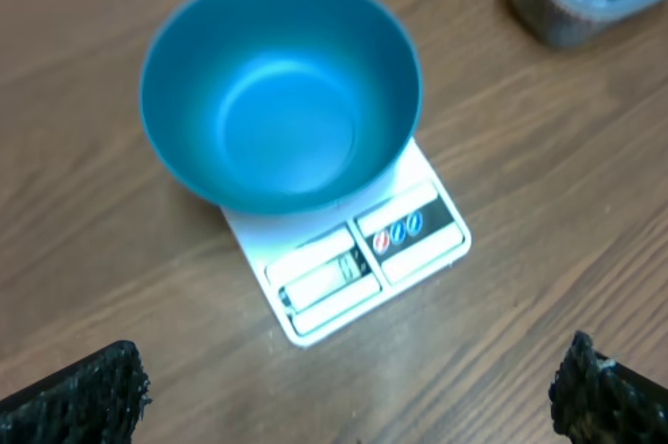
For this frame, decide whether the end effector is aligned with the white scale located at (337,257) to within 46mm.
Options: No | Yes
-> No
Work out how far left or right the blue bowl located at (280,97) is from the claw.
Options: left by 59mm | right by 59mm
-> left by 59mm
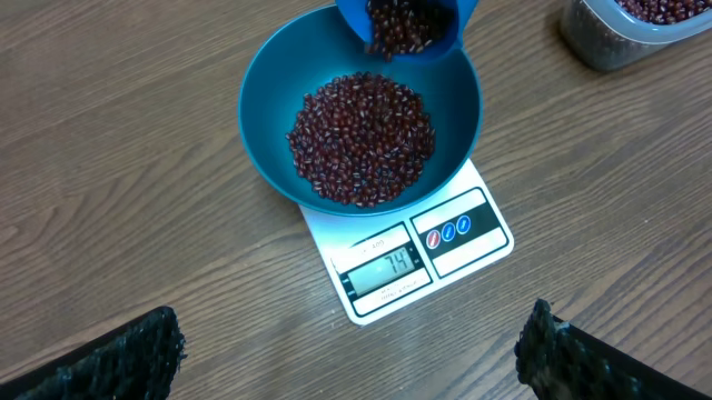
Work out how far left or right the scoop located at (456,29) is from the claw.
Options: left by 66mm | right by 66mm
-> right by 66mm
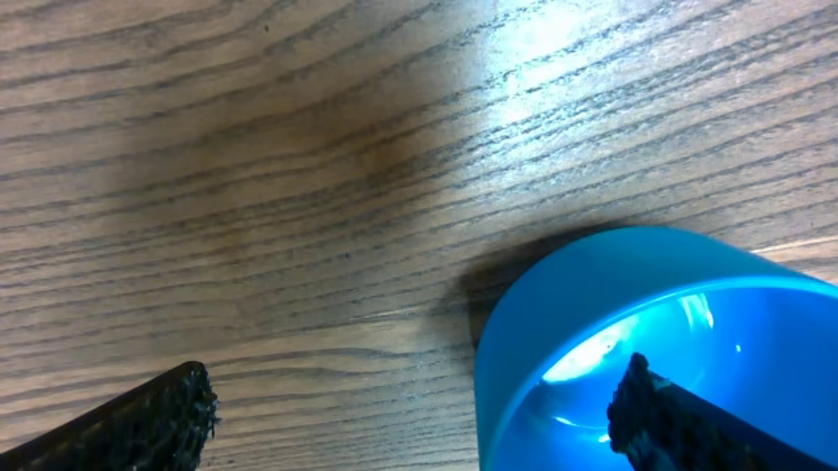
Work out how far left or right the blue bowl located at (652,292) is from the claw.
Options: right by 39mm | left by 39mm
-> right by 39mm
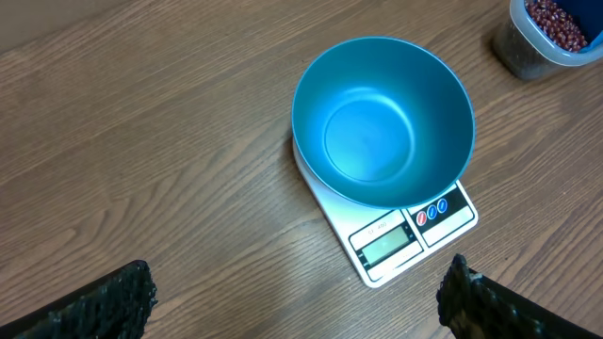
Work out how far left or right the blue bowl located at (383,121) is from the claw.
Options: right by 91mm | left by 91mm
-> right by 91mm
